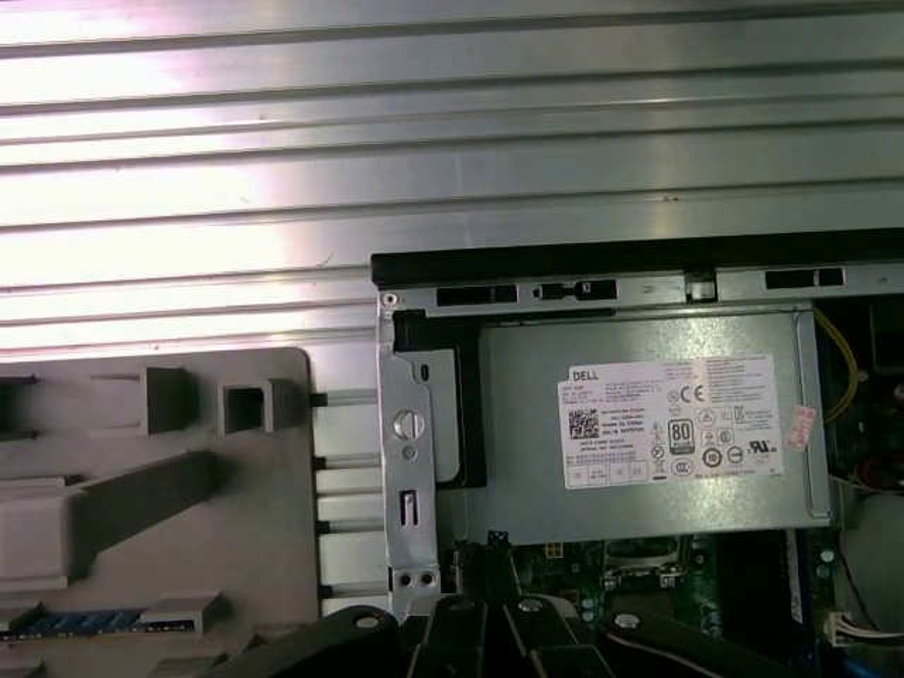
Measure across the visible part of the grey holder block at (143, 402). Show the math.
Actual size ≈ 3.7 cm
Opposite edges: (142, 367), (145, 434)
Size in pixels = √((145 − 142)² + (434 − 367)²) = 67 px
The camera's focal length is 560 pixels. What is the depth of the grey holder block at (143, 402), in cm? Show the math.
Distance = focal length × actual size / size in pixels = 560 × 3.7 / 67 = 30.9 cm
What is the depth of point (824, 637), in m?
0.312
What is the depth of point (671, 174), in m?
0.363
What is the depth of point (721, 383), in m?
0.196
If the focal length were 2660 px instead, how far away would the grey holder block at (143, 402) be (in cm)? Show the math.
Distance = focal length × actual size / size in pixels = 2660 × 3.7 / 67 = 146.9 cm
